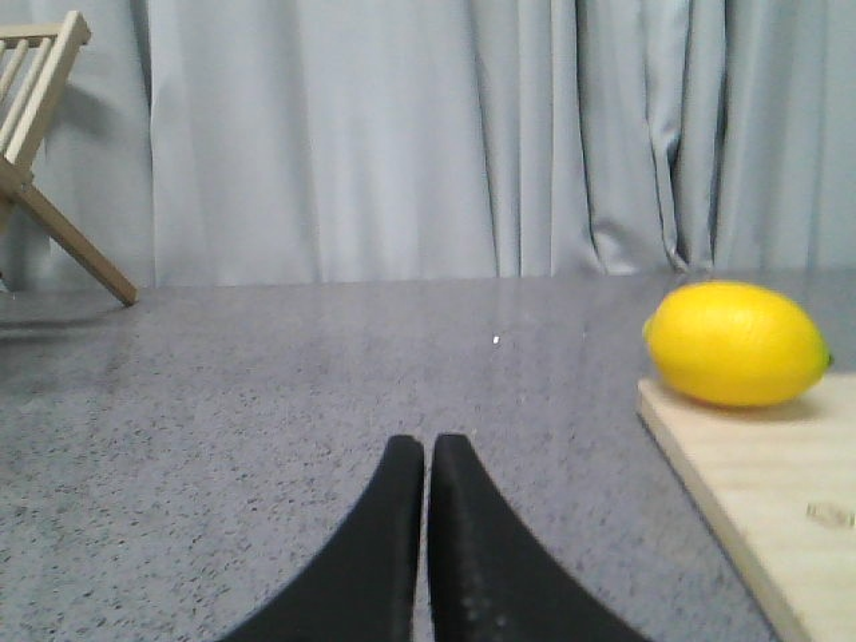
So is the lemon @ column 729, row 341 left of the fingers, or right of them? Right
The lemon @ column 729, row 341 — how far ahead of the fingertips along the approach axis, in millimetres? ~204 mm
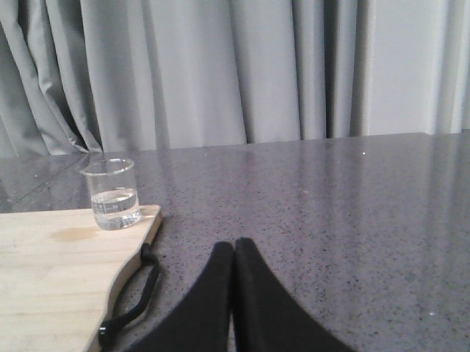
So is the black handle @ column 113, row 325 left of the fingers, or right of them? Left
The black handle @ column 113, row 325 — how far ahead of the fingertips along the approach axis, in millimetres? ~87 mm
